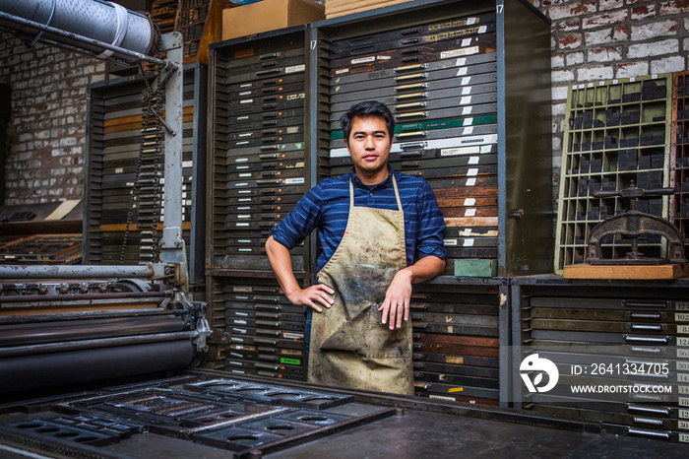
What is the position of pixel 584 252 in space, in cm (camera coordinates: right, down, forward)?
(116, 11, 310)

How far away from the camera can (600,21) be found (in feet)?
11.4

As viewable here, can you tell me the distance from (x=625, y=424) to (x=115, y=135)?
148 inches

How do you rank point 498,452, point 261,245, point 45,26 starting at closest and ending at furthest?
point 498,452 → point 45,26 → point 261,245

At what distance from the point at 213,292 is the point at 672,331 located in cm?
254

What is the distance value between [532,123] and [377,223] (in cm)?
109

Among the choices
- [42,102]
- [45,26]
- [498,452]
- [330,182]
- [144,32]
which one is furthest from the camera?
[42,102]

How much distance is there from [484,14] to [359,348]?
173 cm

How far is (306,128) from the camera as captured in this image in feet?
11.8

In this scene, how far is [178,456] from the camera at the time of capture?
4.08 feet

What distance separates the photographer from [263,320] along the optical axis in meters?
3.85

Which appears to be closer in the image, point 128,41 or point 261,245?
point 128,41

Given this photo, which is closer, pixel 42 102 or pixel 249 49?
pixel 249 49

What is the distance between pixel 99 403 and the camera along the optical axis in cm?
170

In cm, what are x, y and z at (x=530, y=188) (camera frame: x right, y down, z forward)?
(93, -21, 322)

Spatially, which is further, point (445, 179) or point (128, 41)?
point (445, 179)

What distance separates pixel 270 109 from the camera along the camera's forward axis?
3857 mm

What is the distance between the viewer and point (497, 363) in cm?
299

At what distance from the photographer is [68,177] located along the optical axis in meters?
6.50

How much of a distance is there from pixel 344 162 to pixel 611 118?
4.54 ft

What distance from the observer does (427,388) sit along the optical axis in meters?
3.15

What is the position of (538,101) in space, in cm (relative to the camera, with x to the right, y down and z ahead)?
(103, -68, 339)

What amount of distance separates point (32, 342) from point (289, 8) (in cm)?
268
